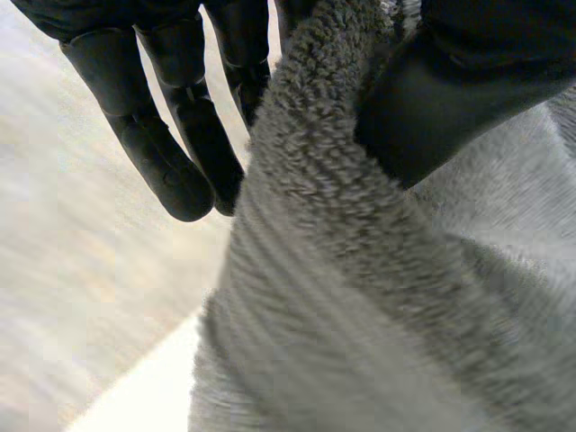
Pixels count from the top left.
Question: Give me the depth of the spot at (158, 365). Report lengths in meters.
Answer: 0.552

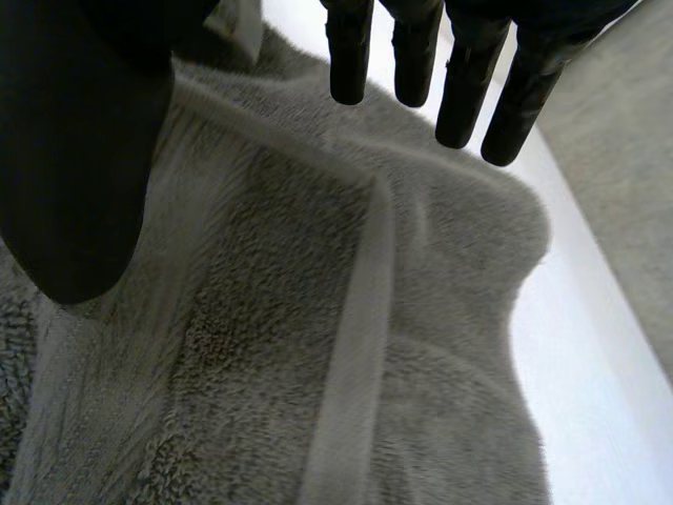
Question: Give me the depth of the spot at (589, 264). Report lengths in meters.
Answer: 0.536

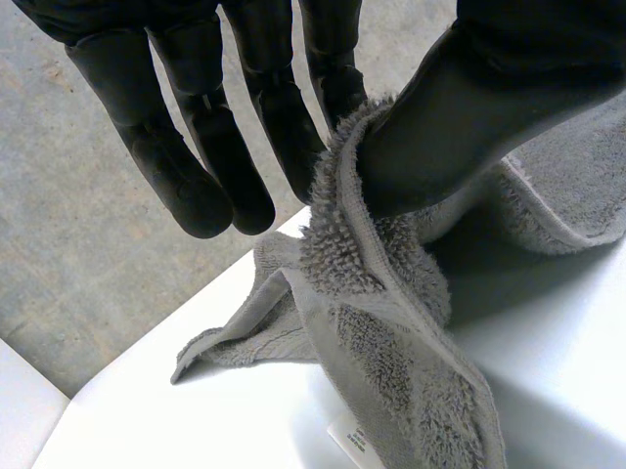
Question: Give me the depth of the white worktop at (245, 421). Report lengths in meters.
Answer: 0.257

